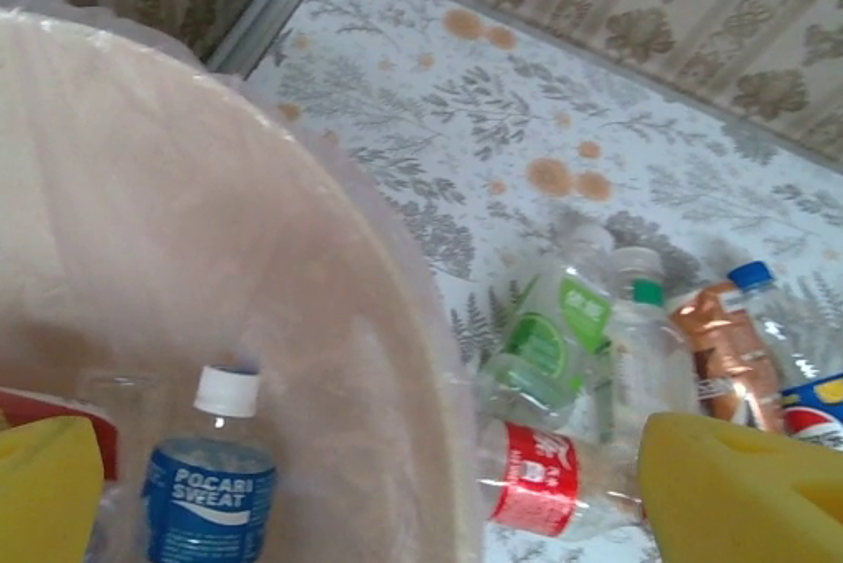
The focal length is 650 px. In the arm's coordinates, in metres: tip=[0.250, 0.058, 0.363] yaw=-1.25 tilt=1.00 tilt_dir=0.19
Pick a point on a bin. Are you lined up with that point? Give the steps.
Bin: at (56, 177)
Spot straight below the gripper: (256, 556)
Error right in the picture ≈ -0.096 m
Error up in the picture ≈ 0.118 m
Picture right, in the arm's axes = (cos(yaw), sin(yaw)) = (cos(-1.25), sin(-1.25)) = (0.315, -0.949)
Picture up, in the arm's axes = (-sin(yaw), cos(yaw)) = (0.949, 0.315)
Move = error right × picture right + error up × picture up = -0.096 × (0.315, -0.949) + 0.118 × (0.949, 0.315) = (0.082, 0.128) m
Target = tip + move = (0.250, 0.058) + (0.082, 0.128) = (0.332, 0.186) m
Distance to move = √(0.082² + 0.128²) = 0.152 m
Lined up (within 0.02 m)? 0.152 ≥ 0.02, so no
